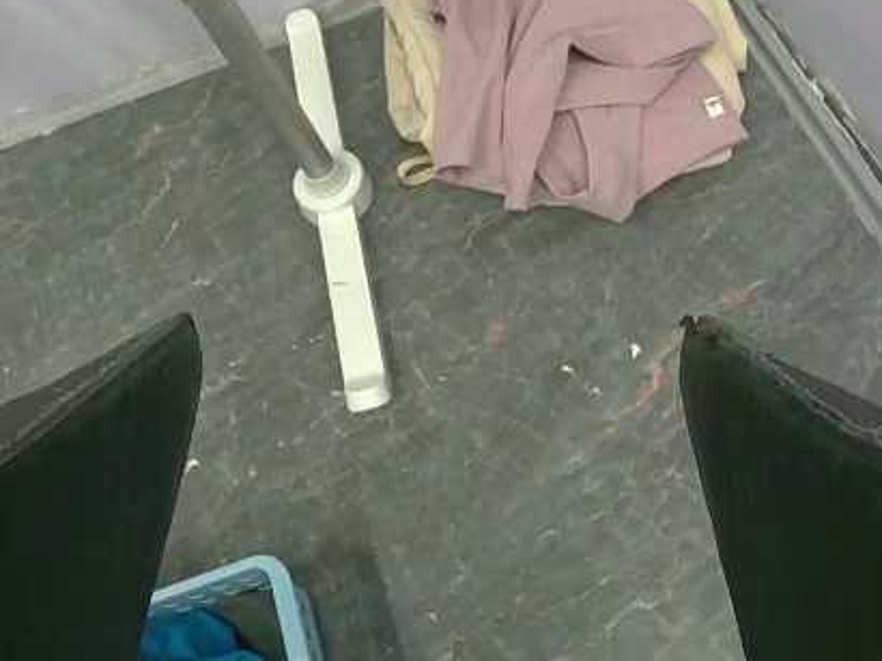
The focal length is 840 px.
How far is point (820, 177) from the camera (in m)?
0.604
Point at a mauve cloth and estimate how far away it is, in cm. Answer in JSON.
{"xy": [579, 97], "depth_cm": 59.4}
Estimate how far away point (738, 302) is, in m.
0.570
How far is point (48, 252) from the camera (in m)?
0.691
